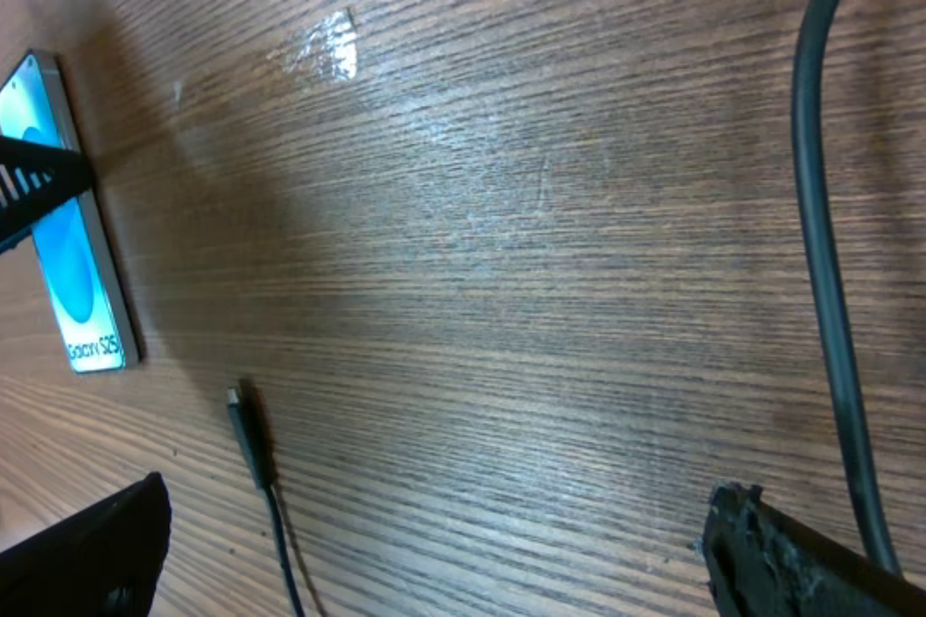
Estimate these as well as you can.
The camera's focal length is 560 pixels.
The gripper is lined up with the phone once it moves 18.6 centimeters left and 5.3 centimeters up.
